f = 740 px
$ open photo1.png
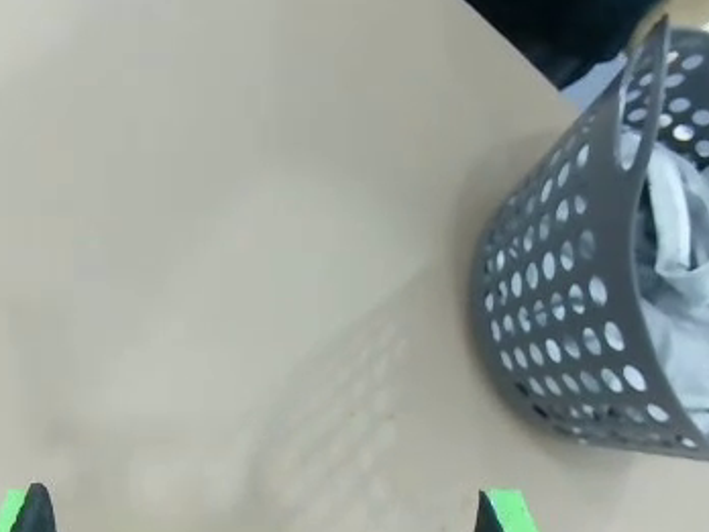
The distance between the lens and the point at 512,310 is 0.426 m.
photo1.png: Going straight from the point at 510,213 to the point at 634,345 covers 0.153 m.
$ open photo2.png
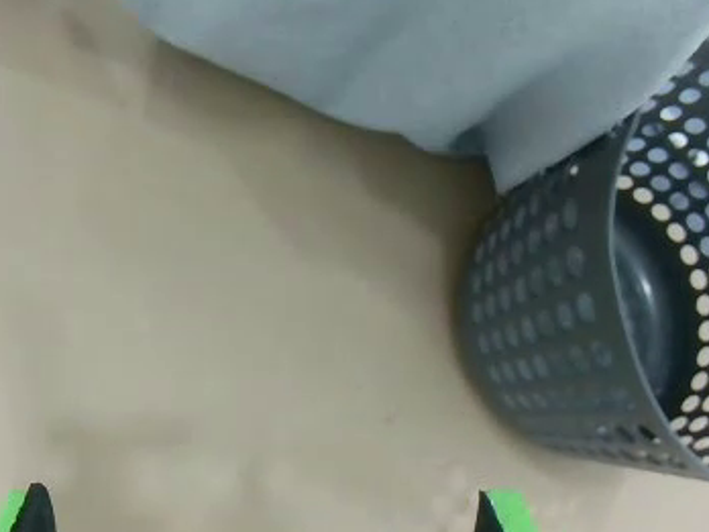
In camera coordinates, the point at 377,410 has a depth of 0.466 m.
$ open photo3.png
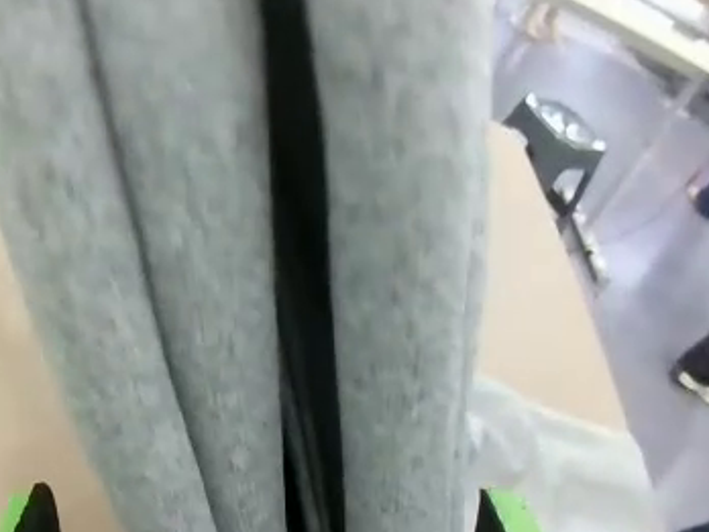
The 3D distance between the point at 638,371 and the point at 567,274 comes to 1.618 m.
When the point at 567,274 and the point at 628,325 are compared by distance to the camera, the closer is the point at 567,274.
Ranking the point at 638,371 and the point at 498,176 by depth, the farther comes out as the point at 638,371.
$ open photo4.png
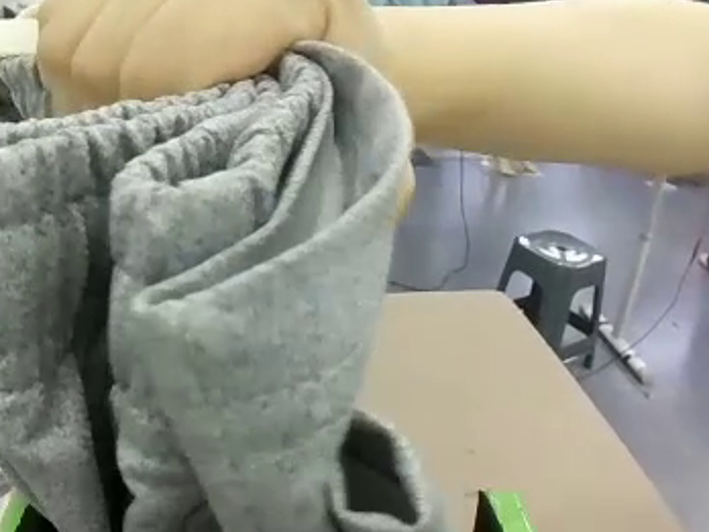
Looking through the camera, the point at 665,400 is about 2.306 m away.
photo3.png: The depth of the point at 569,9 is 1.703 m.
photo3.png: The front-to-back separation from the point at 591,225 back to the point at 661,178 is 0.759 m.
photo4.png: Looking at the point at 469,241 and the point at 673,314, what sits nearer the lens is the point at 673,314.
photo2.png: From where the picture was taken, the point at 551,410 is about 0.424 m away.
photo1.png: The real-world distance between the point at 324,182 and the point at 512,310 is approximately 0.154 m.
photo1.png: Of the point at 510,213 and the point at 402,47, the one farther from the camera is the point at 402,47.
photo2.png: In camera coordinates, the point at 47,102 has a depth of 0.447 m.
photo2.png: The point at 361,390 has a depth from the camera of 0.466 m.
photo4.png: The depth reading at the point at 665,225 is 3.747 m.
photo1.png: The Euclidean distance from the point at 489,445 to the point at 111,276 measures 0.272 m.
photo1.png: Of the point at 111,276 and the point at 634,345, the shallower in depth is the point at 634,345.
